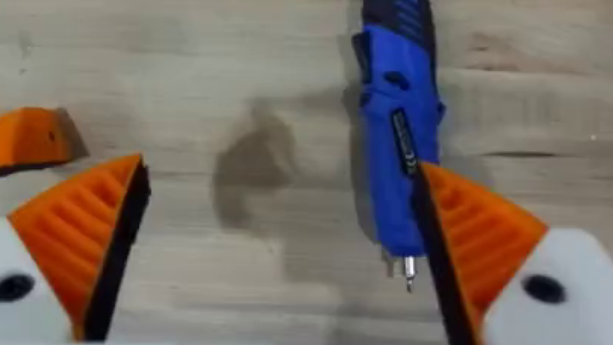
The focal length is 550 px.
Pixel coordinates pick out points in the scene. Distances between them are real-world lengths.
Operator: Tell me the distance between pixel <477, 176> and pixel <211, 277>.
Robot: 20 cm
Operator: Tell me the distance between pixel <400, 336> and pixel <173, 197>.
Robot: 19 cm
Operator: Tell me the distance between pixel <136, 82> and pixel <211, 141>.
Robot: 7 cm
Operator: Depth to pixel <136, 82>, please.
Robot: 39 cm
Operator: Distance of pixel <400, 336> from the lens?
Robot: 41 cm
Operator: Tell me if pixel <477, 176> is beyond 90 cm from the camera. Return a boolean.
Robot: false
